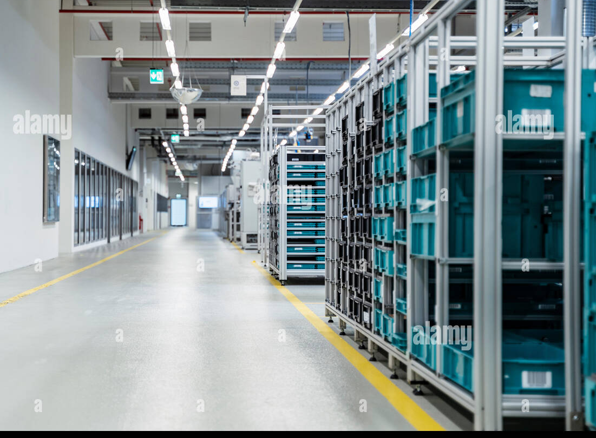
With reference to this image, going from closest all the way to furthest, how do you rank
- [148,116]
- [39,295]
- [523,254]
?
1. [523,254]
2. [39,295]
3. [148,116]

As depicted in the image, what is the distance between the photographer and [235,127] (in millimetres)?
28568

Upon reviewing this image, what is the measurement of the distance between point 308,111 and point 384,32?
602cm

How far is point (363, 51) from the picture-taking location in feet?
58.4

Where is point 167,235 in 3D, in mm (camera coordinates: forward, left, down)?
(36327, 8109, 1027)

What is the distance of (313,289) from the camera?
10.3 meters

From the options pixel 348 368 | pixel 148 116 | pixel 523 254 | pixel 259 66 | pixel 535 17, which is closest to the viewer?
pixel 523 254

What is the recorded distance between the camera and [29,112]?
13280 mm

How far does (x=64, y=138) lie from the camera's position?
1747cm

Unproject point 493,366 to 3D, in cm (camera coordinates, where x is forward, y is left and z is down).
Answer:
(314, -103, 78)

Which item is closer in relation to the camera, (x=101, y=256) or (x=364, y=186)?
(x=364, y=186)

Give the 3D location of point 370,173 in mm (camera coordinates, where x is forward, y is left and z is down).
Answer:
(5305, -651, -406)

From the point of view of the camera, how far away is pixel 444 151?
3.65 m

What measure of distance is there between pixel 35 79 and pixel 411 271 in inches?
485

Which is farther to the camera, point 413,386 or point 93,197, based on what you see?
point 93,197

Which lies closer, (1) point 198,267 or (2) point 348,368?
(2) point 348,368

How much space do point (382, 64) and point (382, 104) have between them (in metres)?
0.39

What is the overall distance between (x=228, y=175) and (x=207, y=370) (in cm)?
4902

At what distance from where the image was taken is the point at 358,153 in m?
5.75

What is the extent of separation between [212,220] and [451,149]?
163 ft

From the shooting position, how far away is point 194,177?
199ft

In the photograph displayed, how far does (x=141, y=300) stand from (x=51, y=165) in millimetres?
8307

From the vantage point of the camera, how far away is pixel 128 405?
3.84 metres
